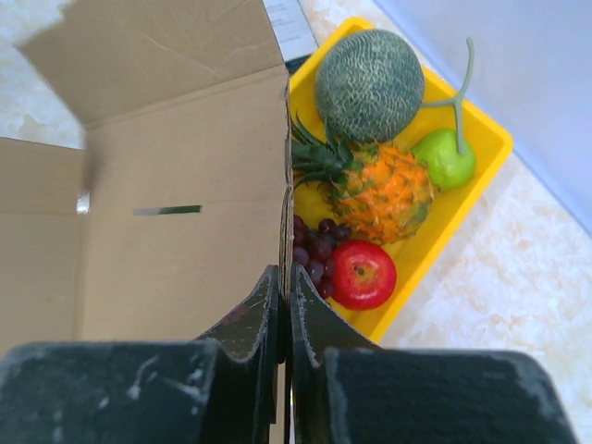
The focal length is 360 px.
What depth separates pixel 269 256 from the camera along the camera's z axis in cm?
17.4

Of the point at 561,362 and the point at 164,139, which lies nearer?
the point at 164,139

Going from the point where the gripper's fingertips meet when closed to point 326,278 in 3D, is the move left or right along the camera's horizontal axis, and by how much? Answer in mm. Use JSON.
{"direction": "right", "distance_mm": 35}

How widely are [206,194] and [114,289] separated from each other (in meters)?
0.093

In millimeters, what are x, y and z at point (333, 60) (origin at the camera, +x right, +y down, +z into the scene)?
(39, -170, 372)

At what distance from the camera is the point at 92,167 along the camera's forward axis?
0.249m

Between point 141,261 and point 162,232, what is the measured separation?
2.4 cm

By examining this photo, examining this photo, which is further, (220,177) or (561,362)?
(561,362)

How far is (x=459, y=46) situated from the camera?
0.459 meters

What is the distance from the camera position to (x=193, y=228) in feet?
0.650

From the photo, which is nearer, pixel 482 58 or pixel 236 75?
pixel 236 75

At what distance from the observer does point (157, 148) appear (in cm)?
21.7

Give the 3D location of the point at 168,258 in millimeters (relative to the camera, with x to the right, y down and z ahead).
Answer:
(-72, 19, 206)

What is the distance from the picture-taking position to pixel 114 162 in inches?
9.35

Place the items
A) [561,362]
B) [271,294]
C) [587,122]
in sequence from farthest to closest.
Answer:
[561,362] → [587,122] → [271,294]

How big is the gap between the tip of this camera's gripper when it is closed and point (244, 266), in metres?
0.038

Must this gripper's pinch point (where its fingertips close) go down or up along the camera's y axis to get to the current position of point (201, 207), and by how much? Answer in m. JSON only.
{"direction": "up", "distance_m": 0.030}

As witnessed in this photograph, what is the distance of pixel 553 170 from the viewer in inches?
18.49

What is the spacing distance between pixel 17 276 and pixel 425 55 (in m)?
0.524

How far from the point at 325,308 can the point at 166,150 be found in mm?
156

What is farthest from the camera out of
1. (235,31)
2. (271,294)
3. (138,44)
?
(138,44)

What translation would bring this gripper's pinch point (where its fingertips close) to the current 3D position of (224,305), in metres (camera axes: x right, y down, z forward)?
(-0.033, 0.021, 0.035)

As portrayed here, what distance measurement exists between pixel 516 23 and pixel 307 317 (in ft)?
1.468

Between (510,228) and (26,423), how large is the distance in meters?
0.531

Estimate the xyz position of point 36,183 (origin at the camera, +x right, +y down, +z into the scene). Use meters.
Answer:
(-0.169, -0.027, 0.233)

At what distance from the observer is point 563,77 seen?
1.262 ft

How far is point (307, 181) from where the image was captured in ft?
1.306
